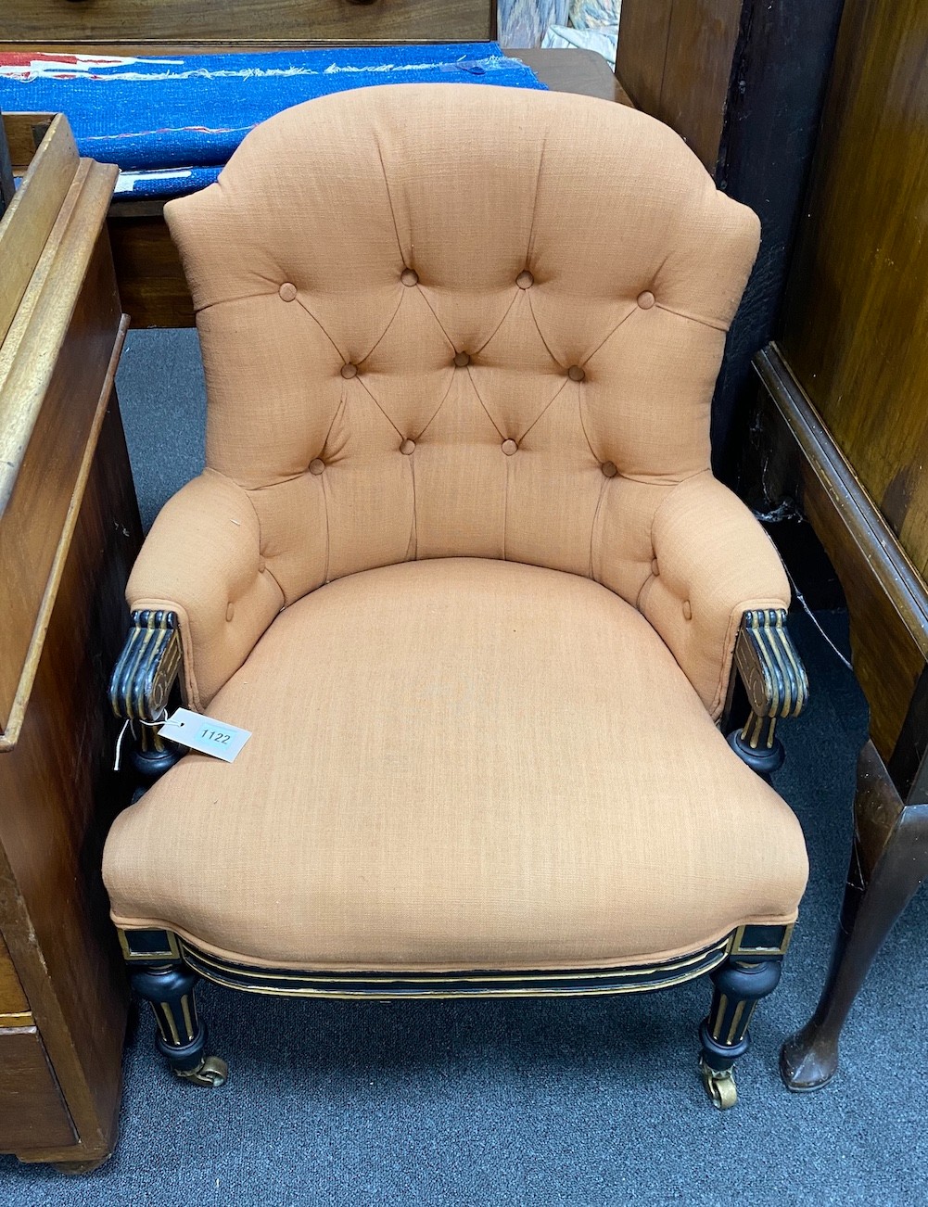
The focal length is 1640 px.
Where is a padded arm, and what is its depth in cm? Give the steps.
Position in the image: (708, 580)
Edges: (708, 475), (713, 718)
Size in the image = √((713 - 708)² + (718 - 475)²) = 243 px
Actual size ≈ 21.6 cm
Depth = focal length × actual size / size in the image = 1640 × 21.6 / 243 = 145.8 cm
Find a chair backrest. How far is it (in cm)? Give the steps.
Position in the image: (460, 326)
Edges: (204, 346), (735, 307)
Size in the image = √((735 - 204)² + (346 - 307)²) = 532 px
Actual size ≈ 48.5 cm
Depth = focal length × actual size / size in the image = 1640 × 48.5 / 532 = 149.5 cm
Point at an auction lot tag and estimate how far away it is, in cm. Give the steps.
Position in the image: (204, 734)
Edges: (164, 723), (243, 744)
Size in the image = √((243 - 164)² + (744 - 723)²) = 82 px
Actual size ≈ 6.8 cm
Depth = focal length × actual size / size in the image = 1640 × 6.8 / 82 = 136.0 cm
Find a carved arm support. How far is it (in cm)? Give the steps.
Position in the image: (767, 686)
Edges: (763, 775), (770, 608)
Size in the image = √((770 - 763)² + (775 - 608)²) = 167 px
Actual size ≈ 13.8 cm
Depth = focal length × actual size / size in the image = 1640 × 13.8 / 167 = 135.5 cm
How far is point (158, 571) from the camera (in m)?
1.395
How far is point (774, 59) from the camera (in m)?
1.488
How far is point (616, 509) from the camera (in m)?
1.560
